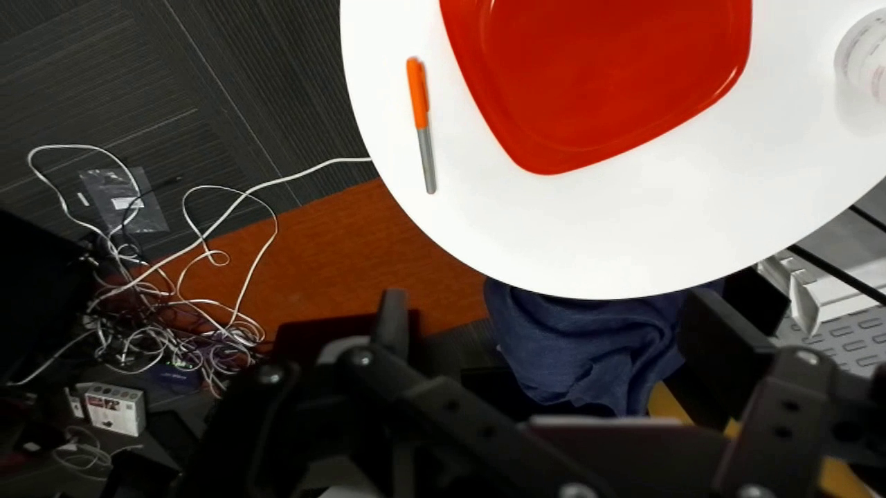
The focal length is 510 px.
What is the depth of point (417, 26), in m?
0.455
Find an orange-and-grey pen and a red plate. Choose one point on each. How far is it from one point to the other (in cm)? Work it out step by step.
Orange-and-grey pen: pixel (413, 64), depth ≈ 47.1 cm
Red plate: pixel (592, 73), depth ≈ 47.3 cm
Gap across the image ≈ 16.6 cm
Depth gap = 47.3 − 47.1 = 0.2 cm
Straight-line distance = √(gap across the image² + depth gap²) = √(16.6² + 0.2²) = 16.6 cm
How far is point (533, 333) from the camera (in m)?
0.792
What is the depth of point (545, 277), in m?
0.638
